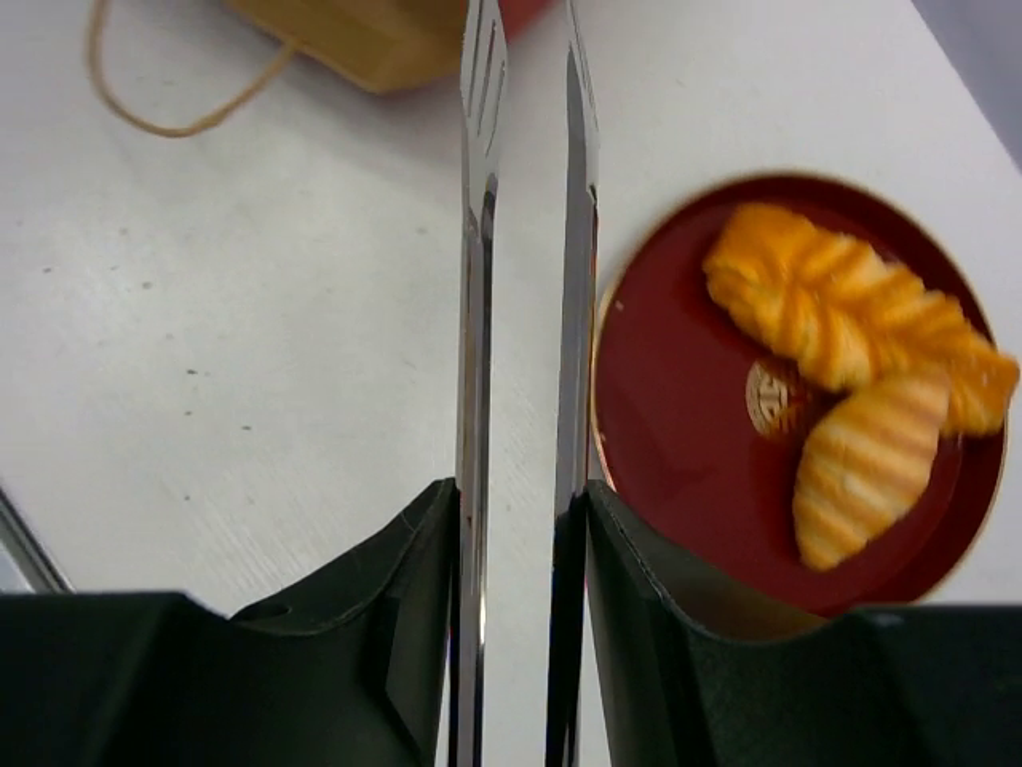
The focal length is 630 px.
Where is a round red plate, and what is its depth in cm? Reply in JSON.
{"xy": [705, 416], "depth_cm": 40.9}
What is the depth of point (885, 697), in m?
0.032
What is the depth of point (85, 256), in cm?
34.9
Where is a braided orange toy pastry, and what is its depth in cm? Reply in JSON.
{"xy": [807, 288], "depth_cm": 40.2}
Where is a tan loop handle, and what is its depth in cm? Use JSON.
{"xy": [98, 39], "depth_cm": 36.4}
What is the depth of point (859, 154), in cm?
46.1
